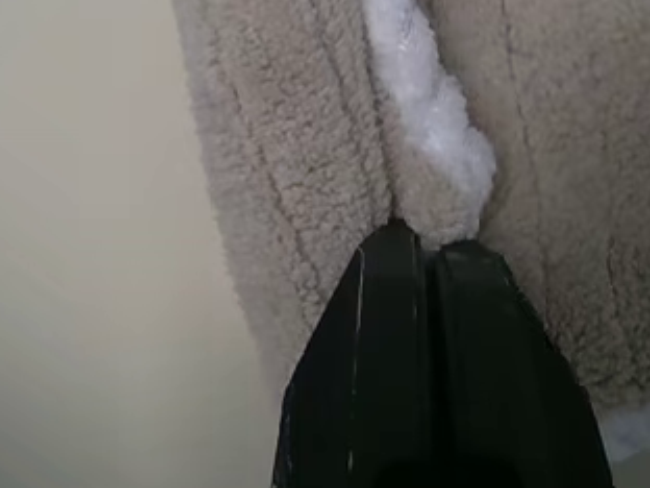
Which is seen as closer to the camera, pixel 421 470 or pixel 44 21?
pixel 421 470

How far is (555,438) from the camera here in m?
0.083

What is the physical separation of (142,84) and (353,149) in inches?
1.67

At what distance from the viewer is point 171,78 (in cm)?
14.6

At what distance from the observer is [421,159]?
129 mm

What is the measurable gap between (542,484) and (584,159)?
2.76 inches

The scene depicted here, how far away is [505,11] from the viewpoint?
12.8 cm

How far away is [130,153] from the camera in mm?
151

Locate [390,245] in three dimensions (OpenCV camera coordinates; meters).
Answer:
(0.010, 0.000, 0.122)

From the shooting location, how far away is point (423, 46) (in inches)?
4.98

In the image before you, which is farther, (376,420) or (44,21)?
(44,21)

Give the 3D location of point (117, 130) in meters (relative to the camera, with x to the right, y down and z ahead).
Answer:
(-0.038, -0.021, 0.150)

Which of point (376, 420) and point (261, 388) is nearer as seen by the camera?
point (376, 420)

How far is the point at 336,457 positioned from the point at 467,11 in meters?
0.078

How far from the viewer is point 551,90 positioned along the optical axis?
13.0 cm

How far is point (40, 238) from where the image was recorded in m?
0.157

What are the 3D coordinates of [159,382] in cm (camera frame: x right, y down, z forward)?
(-3.2, 2.7, 16.3)

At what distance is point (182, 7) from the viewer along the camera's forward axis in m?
0.137

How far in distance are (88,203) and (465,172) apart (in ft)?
0.233
